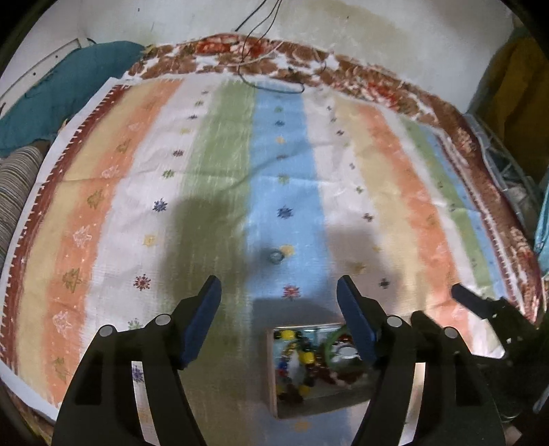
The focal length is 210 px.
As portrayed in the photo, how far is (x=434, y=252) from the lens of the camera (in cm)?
32.7

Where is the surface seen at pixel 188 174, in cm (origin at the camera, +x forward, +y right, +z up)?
(31.3, -13.7, 7.8)

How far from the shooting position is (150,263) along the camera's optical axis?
0.231 metres

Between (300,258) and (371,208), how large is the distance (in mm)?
167

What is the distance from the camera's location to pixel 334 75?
616 mm

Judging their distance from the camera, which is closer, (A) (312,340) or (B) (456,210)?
(A) (312,340)

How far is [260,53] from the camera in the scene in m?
0.606

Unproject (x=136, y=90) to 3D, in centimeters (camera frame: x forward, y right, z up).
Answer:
(43.2, -40.4, 38.8)

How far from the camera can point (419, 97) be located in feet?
2.253

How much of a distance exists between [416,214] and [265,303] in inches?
13.51

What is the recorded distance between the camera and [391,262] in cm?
29.3

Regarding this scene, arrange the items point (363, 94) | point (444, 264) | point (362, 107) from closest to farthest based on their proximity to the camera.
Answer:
1. point (444, 264)
2. point (362, 107)
3. point (363, 94)

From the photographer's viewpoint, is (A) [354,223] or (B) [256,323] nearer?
(B) [256,323]

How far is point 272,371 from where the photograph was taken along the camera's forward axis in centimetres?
14.6

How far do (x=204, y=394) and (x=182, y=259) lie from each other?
16.5cm

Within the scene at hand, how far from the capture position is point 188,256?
0.247m

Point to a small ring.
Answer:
(275, 256)

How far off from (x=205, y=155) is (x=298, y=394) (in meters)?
0.375
